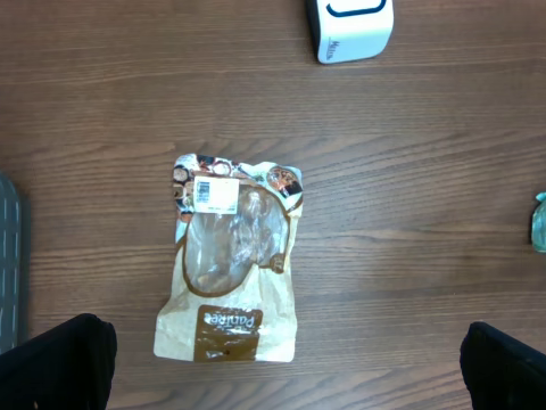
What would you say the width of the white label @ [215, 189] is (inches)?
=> 1.9 inches.
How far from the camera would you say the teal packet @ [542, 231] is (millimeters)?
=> 448 millimeters.
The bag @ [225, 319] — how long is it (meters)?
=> 0.219 meters.
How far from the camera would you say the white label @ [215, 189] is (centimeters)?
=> 41.0 centimeters.
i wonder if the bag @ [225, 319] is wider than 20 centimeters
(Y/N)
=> N.
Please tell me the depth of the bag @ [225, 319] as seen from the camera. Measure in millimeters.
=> 394 millimeters.
